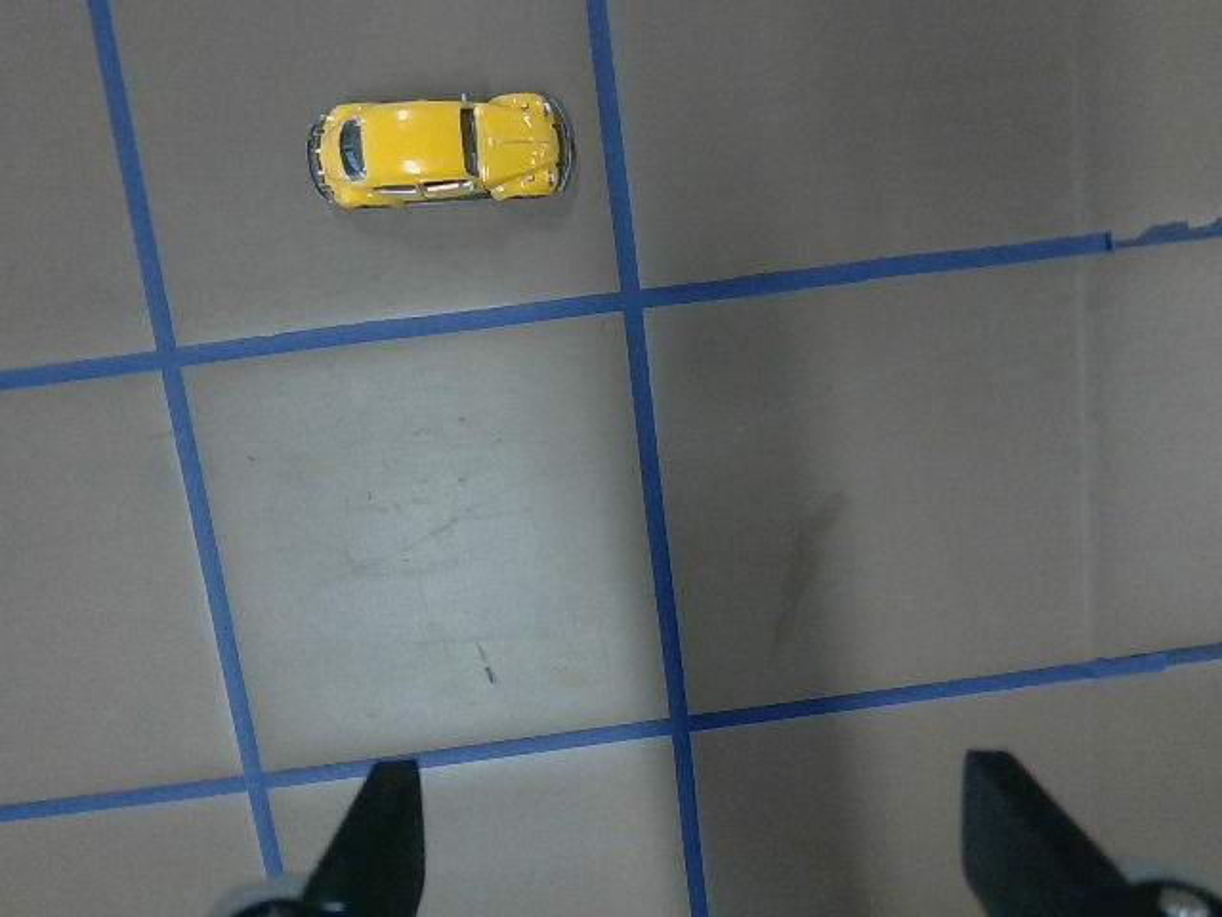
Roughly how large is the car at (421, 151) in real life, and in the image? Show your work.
Physical size ≈ 12.7 cm
Opposite edges: (308, 158), (571, 143)
Size in pixels = √((571 − 308)² + (158 − 143)²) = 263 px
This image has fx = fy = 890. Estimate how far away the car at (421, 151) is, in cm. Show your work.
Depth = focal length × physical size / size in pixels = 890 × 12.7 / 263 = 43.0 cm
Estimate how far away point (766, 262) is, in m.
0.46
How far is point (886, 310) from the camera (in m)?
0.47
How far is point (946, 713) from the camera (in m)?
0.51
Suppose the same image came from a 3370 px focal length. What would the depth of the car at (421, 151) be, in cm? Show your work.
Depth = focal length × physical size / size in pixels = 3370 × 12.7 / 263 = 162.7 cm
